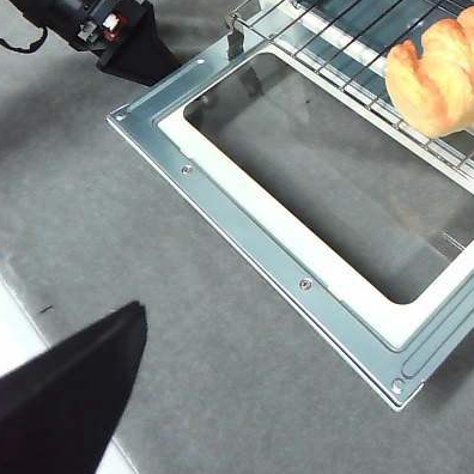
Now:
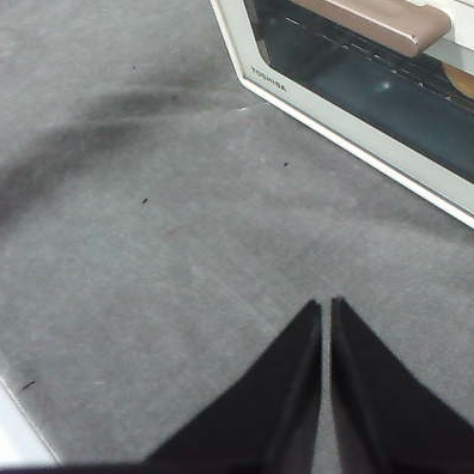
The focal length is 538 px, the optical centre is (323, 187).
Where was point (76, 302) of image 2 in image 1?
[94, 231]
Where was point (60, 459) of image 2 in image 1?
hidden
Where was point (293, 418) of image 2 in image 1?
on the gripper
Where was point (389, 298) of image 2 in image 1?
[409, 243]
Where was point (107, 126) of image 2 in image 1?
hidden
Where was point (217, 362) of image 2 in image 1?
[233, 296]
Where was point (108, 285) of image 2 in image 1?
[126, 216]
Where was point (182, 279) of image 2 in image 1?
[200, 214]
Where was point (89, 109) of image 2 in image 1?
hidden
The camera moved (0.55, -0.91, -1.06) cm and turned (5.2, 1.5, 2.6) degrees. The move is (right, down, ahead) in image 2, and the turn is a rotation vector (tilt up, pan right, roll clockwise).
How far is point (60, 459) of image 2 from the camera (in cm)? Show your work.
Match in image 1: hidden, so can't triangulate
Estimated depth ≈ 34.4 cm
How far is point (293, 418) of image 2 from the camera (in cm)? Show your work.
Match in image 1: it moves with the camera, so can't triangulate
Estimated depth ≈ 8.3 cm
